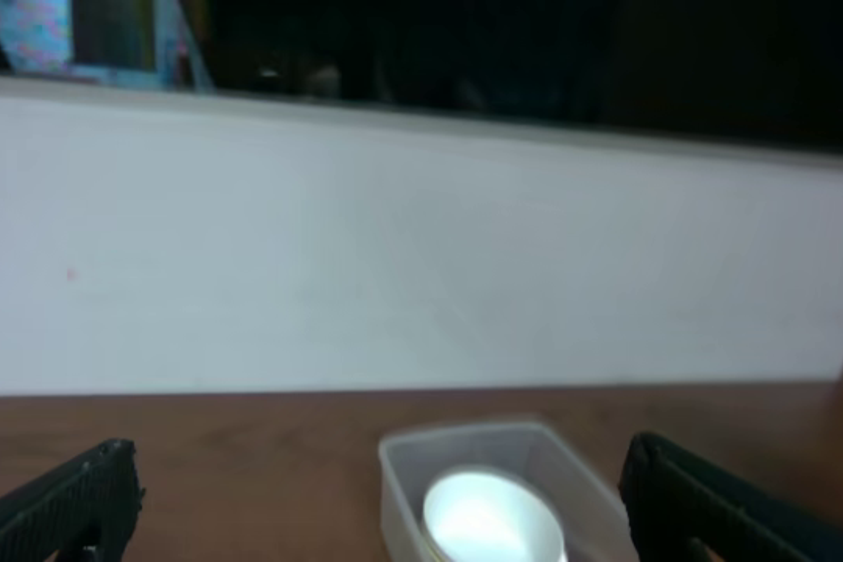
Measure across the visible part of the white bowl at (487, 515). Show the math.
Real size ~ 11.6 cm
Edges: (423, 515), (556, 515)
Size in the image = 556 - 423 = 133 px
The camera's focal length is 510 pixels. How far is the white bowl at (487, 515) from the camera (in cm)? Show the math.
Distance from the camera = focal length * real size / size in the image = 510 * 11.6 / 133 = 44.5 cm
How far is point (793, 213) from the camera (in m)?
0.730
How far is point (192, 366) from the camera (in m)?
0.651
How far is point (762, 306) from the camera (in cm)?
78.5
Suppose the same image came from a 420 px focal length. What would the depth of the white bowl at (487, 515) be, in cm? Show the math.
Distance from the camera = focal length * real size / size in the image = 420 * 11.6 / 133 = 36.6 cm
